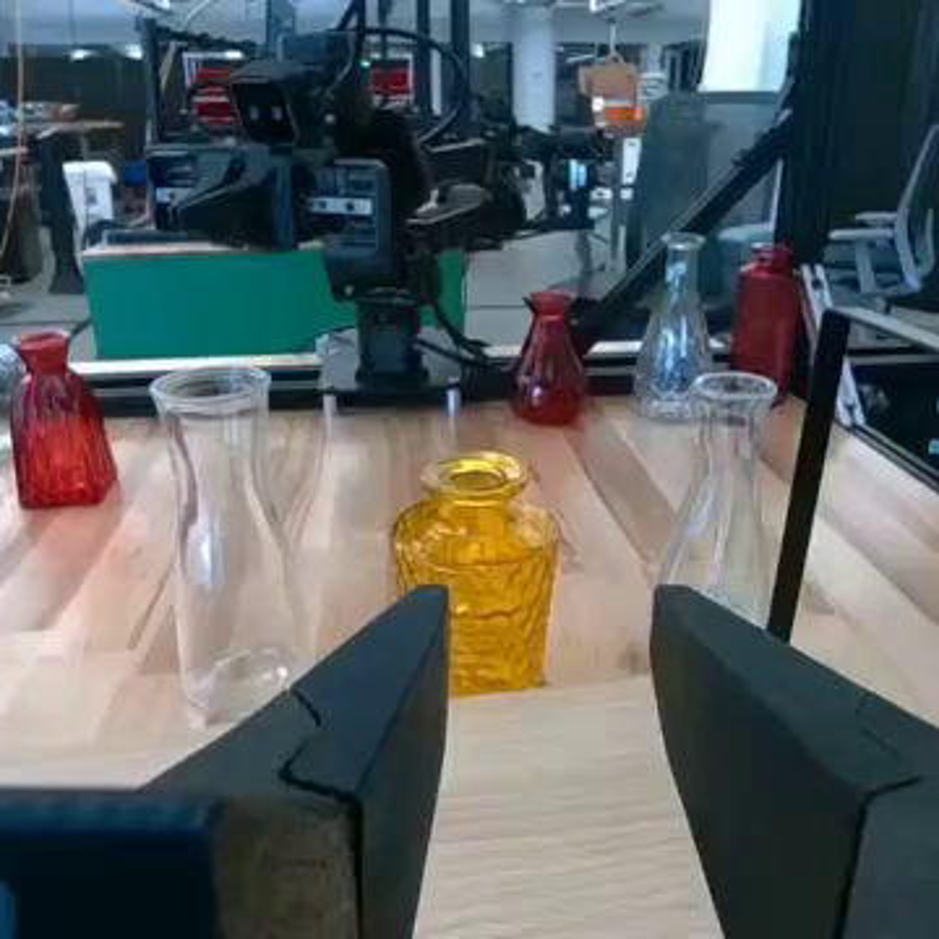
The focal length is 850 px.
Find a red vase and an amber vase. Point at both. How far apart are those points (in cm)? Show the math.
Red vase: pixel (58, 442), depth ≈ 55.6 cm
Amber vase: pixel (476, 538), depth ≈ 34.5 cm
Gap in the image plane ≈ 28.2 cm
Depth gap = 55.6 - 34.5 = 21.1 cm
Distance = √(gap in the image plane² + depth gap²) = √(28.2² + 21.1²) = 35.2 cm
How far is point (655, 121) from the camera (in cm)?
266.8
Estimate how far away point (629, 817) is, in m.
0.250
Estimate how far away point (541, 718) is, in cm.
29.3
